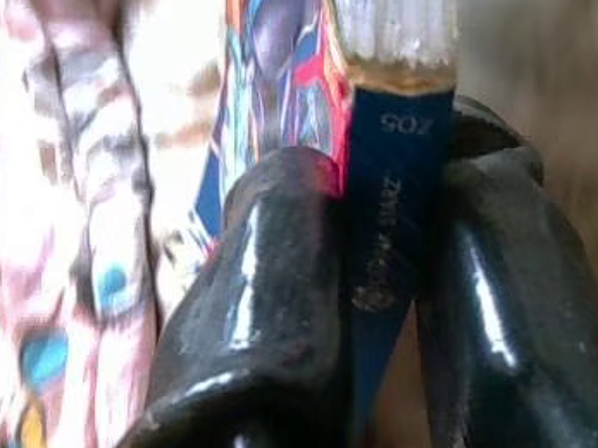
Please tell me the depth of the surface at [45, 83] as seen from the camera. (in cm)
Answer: Looks like 47.3cm.
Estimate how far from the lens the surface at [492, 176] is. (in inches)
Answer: Its depth is about 3.2in.
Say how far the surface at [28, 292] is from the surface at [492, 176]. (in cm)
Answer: It comes to 45.3cm.
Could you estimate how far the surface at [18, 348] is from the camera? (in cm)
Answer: 49.0cm.
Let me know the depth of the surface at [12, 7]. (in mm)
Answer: I'd say 516mm.
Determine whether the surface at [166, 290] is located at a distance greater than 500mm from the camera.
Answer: No.
